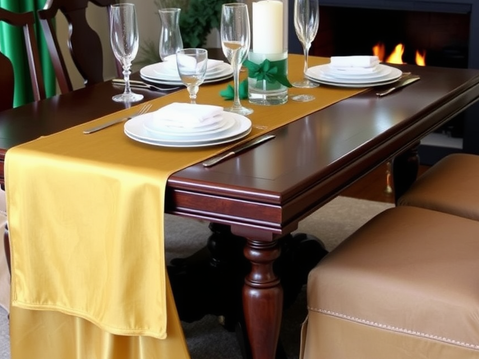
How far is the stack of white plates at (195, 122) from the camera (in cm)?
204.7
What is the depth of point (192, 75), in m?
2.166
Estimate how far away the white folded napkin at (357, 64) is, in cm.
268.0
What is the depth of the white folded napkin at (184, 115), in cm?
206.2
